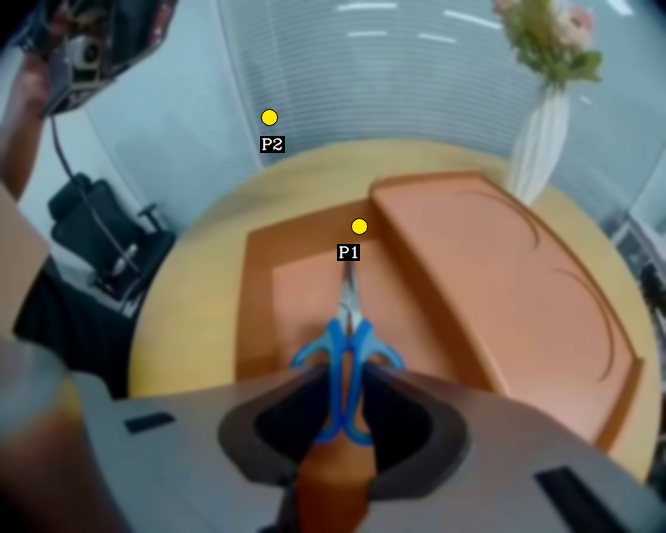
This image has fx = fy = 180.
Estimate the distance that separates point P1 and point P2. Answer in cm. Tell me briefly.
Straight line: 67.2 centimeters.
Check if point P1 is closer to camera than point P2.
Yep
